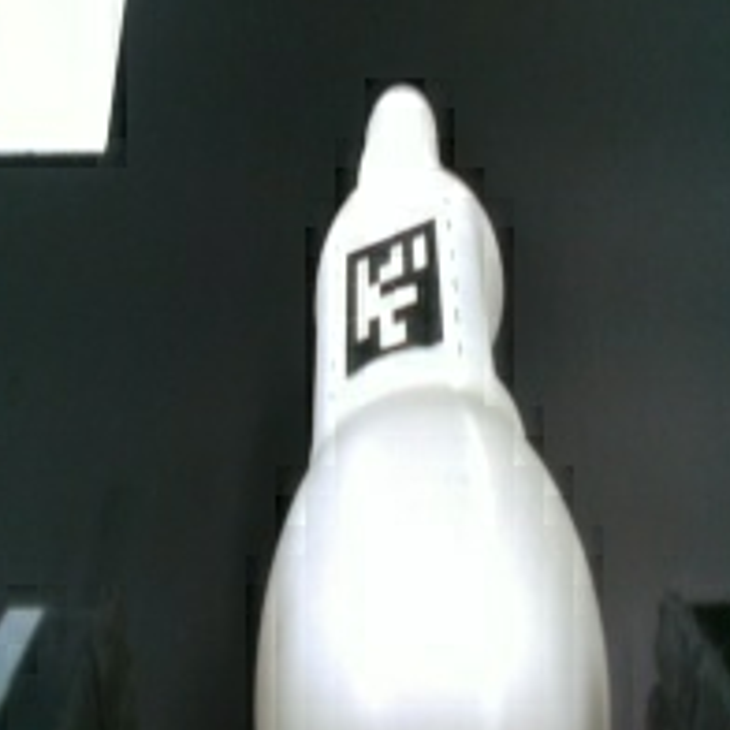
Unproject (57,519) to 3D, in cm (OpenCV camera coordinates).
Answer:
(-7.4, 2.1, 14.4)

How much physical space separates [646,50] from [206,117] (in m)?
0.15

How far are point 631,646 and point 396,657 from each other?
0.266 ft

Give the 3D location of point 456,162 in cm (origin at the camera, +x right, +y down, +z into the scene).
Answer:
(2.9, -3.6, 18.5)

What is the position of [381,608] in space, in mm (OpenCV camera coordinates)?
(3, 21, 89)

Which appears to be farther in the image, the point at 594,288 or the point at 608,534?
the point at 594,288

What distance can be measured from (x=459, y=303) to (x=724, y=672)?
5.8 cm

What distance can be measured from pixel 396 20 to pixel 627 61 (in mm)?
81

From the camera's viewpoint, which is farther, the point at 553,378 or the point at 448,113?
the point at 448,113

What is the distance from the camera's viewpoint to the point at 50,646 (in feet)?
0.24

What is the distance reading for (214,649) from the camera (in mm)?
136

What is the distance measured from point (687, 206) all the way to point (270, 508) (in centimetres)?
13.9

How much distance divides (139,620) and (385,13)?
0.14 m

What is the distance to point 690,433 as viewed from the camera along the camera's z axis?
16.0 cm

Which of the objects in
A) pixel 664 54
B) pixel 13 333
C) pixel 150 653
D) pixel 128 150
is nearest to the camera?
pixel 150 653

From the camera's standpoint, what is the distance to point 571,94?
0.20 meters

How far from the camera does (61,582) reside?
139 mm

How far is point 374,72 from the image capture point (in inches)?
7.70

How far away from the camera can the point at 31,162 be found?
6.99 inches

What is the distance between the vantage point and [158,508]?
0.479 feet

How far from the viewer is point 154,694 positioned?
0.13 m

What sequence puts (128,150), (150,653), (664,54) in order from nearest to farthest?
1. (150,653)
2. (128,150)
3. (664,54)

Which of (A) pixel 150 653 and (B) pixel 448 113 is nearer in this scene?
(A) pixel 150 653
